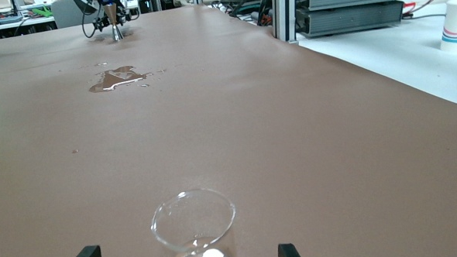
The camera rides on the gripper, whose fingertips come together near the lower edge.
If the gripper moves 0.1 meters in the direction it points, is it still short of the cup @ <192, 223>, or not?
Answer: no
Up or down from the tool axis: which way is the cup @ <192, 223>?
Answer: down
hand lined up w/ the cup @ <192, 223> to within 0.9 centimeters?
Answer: no
